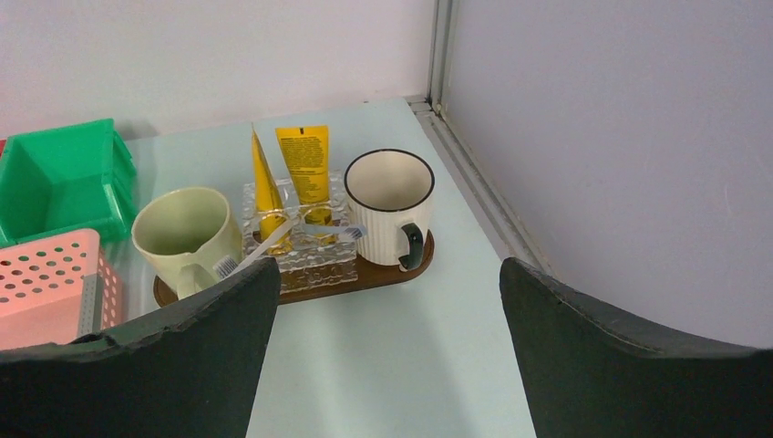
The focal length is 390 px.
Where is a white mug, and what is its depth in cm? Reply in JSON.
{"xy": [387, 177], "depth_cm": 42.6}
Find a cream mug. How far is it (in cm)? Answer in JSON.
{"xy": [186, 234], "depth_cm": 40.4}
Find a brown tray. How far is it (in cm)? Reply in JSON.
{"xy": [376, 276], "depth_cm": 43.0}
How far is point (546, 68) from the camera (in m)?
0.451
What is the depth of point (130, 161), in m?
0.544
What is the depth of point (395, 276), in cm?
43.3
